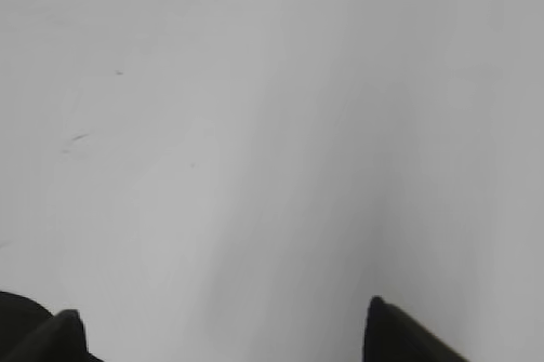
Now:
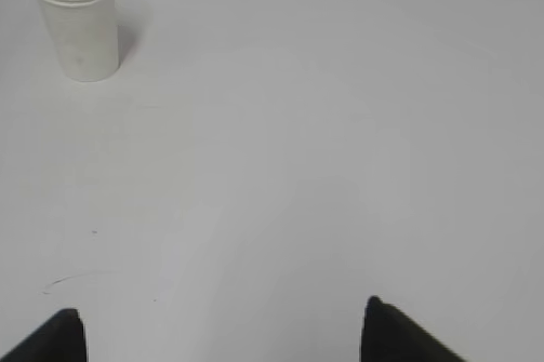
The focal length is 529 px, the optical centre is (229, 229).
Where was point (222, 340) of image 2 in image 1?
[264, 214]
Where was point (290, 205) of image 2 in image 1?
[365, 32]
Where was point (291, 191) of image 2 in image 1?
[368, 11]
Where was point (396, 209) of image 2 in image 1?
[510, 39]
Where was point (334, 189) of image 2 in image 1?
[429, 8]
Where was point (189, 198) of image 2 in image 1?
[232, 19]
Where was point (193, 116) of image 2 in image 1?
out of view
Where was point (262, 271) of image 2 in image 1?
[319, 126]
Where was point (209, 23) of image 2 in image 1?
out of view
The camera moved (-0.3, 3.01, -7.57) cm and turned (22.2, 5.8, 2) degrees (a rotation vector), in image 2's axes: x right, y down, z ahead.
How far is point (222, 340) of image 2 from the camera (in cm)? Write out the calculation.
In image 1: (264, 214)
Lens distortion: small
With the camera's turn undone = (264, 214) rotated by (-22.2, -5.8, -2) degrees = (213, 427)
Parallax in y = 427 − 340 = 87 px
Pixels from centre = 427 − 229 = 198 px
Depth = (focal length × move down − pixels from centre × move ahead) / parallax = (529 × 3.01 − 198 × (-7.57)) / 87 = (1592.29 − (-1498.86)) / 87 = 3091.15 / 87 = 35.5 cm
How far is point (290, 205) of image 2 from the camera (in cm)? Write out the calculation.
In image 1: (365, 32)
Lens distortion: small
With the camera's turn undone = (365, 32) rotated by (-22.2, -5.8, -2) degrees = (299, 244)
Parallax in y = 244 − 205 = 39 px
Pixels from centre = 244 − 229 = 15 px
Depth = (focal length × move down − pixels from centre × move ahead) / parallax = (529 × 3.01 − 15 × (-7.57)) / 39 = (1592.29 − (-113.55)) / 39 = 1705.84 / 39 = 43.7 cm
